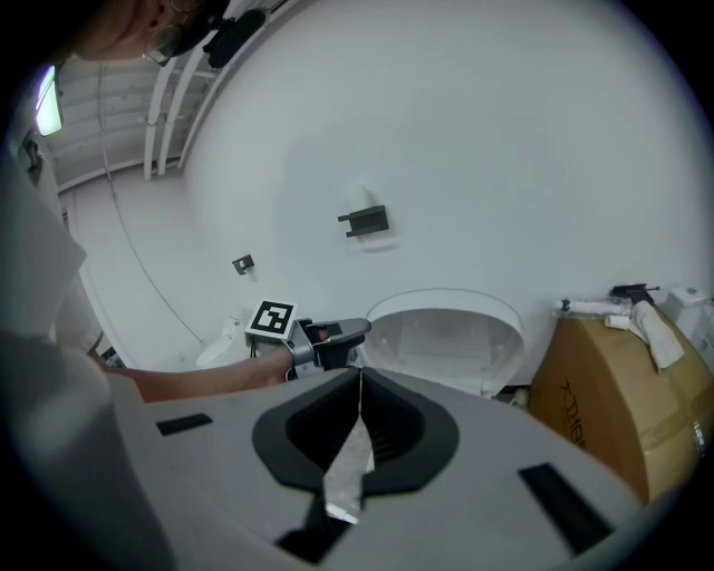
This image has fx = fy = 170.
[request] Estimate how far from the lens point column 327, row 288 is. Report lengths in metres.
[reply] Around 0.968 m.
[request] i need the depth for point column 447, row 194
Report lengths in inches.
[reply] Around 20.0 in.
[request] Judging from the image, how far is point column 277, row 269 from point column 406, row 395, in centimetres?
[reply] Around 121.5 cm.
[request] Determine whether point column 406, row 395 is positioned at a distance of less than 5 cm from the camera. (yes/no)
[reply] No.
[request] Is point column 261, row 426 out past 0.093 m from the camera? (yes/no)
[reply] No.
